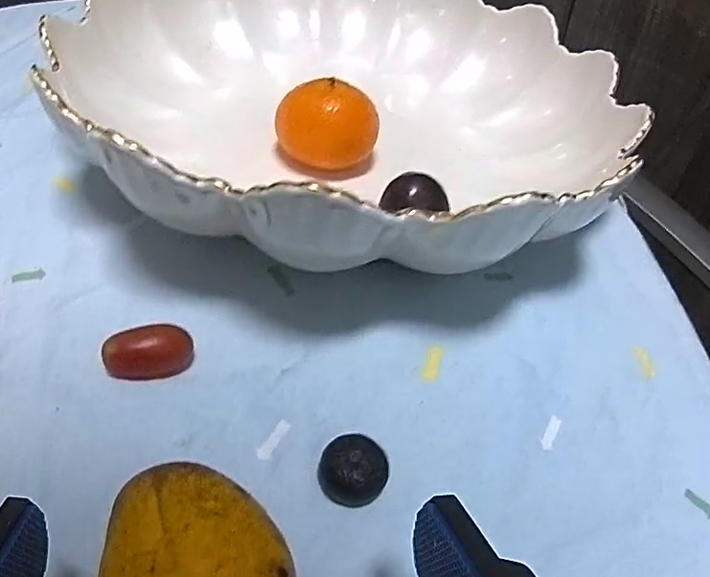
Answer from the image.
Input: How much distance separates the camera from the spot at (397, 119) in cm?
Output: 32.6 cm
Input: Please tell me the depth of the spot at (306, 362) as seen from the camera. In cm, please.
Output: 20.1 cm
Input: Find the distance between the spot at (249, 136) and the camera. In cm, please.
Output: 28.6 cm
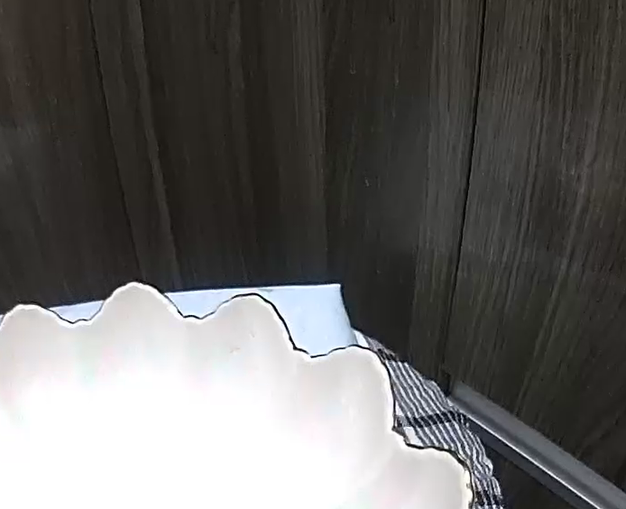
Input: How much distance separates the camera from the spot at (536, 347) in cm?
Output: 29.6 cm
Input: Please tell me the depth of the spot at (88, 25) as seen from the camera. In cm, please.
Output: 48.2 cm
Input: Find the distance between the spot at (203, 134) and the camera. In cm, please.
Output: 49.8 cm
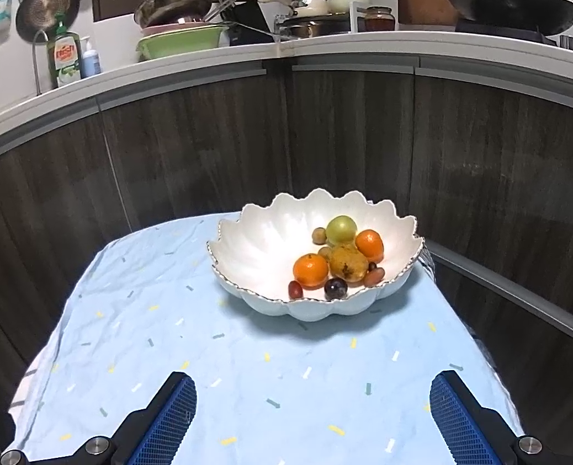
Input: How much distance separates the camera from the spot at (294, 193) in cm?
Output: 94.5 cm
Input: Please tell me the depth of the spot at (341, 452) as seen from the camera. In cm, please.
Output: 24.0 cm
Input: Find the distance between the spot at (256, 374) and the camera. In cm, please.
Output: 33.2 cm
